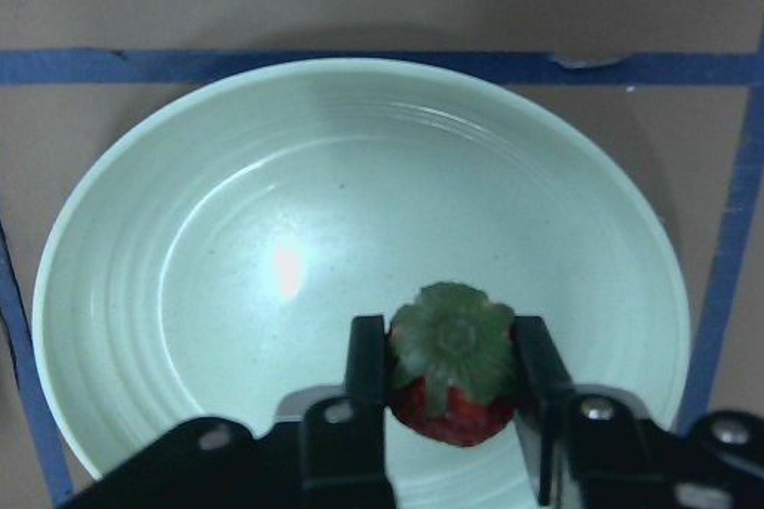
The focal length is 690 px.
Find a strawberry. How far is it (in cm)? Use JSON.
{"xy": [453, 373], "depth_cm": 13.2}
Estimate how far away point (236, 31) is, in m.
0.201
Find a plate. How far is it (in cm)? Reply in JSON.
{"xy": [291, 199], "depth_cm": 21.4}
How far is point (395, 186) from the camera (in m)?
0.213
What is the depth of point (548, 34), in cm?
20.2
